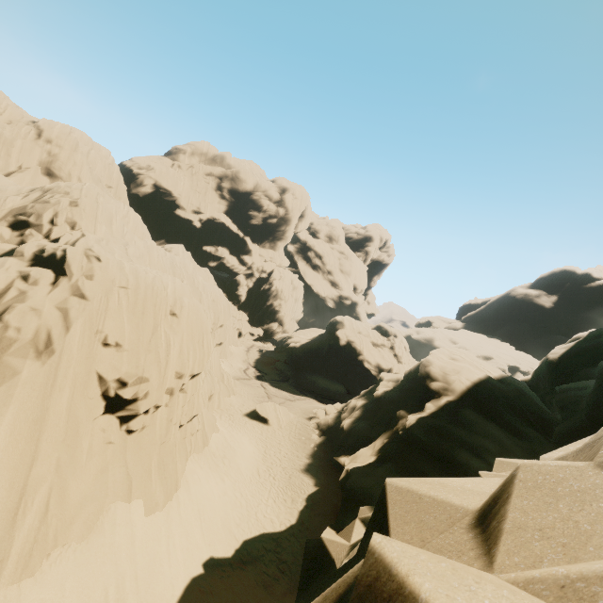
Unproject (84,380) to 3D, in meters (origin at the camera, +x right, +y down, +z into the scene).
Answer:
(-9.03, 3.27, 12.54)

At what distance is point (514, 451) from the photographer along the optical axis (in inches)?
696

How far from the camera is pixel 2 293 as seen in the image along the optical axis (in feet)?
43.6

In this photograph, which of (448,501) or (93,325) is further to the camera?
(93,325)

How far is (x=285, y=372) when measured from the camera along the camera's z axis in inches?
1794

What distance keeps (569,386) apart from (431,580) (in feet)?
93.6

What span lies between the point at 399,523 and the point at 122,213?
45.7m

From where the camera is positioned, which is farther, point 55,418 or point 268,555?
point 268,555

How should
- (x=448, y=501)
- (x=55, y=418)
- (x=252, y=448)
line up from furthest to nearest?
(x=252, y=448) > (x=55, y=418) > (x=448, y=501)

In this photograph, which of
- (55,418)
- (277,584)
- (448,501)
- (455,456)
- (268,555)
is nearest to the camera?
(448,501)

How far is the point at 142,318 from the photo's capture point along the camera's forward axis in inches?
608

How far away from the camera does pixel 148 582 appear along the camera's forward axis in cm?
1033

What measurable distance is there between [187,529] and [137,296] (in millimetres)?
11128

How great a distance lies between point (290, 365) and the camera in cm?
4725

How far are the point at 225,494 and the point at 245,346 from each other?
41.5 meters

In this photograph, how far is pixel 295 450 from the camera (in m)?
25.5

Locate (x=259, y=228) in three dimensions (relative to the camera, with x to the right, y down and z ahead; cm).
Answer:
(-930, -1620, 6688)

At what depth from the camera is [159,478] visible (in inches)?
537

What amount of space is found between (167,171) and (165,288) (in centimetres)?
5201

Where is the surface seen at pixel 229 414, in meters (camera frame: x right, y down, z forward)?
(-6.76, 10.57, 28.30)

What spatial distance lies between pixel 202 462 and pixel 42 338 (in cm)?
1172

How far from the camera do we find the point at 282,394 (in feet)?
124

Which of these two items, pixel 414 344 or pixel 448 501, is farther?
pixel 414 344
